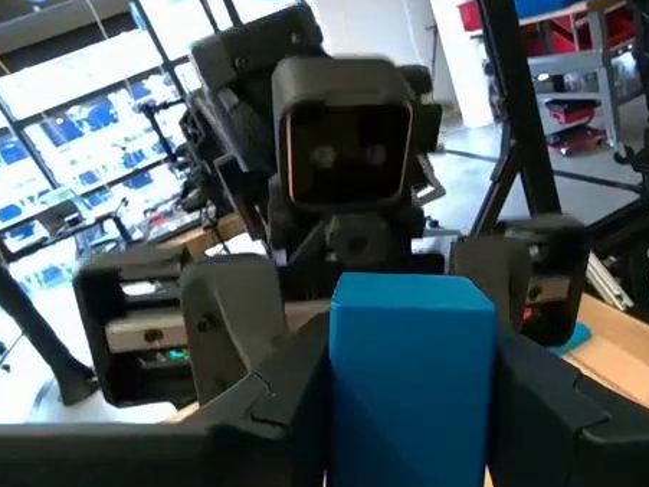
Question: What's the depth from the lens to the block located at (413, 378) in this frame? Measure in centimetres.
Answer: 7.7 cm from the camera.

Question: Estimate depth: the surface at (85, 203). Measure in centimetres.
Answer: Roughly 358.6 cm from the viewpoint.

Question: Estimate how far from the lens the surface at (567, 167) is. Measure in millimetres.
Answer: The depth is 2948 mm.

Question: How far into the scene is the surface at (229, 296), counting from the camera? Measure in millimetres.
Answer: It's roughly 141 mm from the lens.

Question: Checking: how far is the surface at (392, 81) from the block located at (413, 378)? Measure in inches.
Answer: Roughly 4.4 in in a straight line.

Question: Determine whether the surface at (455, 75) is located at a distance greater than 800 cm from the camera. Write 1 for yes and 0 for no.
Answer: 0

